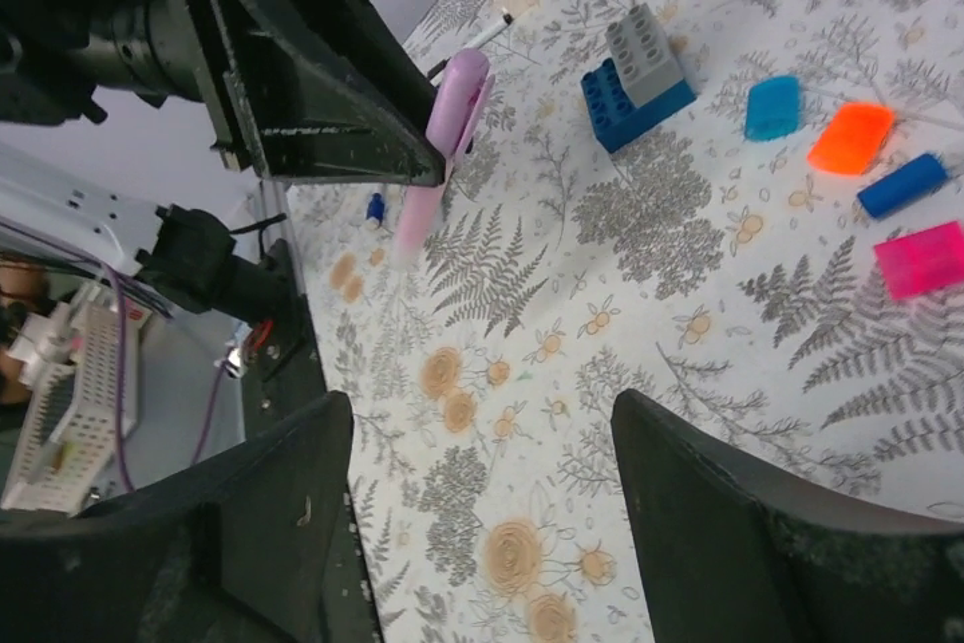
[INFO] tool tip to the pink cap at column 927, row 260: 20.1 centimetres
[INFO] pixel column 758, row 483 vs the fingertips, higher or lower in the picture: lower
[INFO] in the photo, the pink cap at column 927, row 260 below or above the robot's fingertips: above
